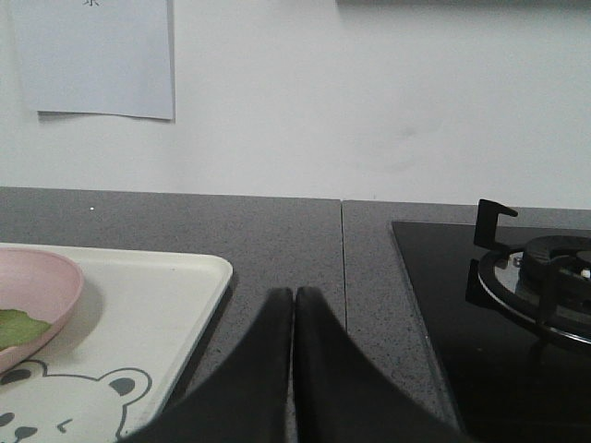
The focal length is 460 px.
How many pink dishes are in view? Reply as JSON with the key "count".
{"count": 1}

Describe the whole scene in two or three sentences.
A dark grey speckled countertop runs along a pale wall with a sheet of paper on it. On the left is a white board or tray with a bear drawing, holding a pink dish with something green in it. On the right is a glossy black hob with a burner and pan support.

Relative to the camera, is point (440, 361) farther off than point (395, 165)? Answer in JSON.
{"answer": false}

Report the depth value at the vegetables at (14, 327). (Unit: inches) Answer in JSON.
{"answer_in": 10.8}

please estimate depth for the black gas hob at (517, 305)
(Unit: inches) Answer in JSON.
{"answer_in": 13.8}

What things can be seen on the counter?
Pink dish, green item, white board with bear drawing, black hob

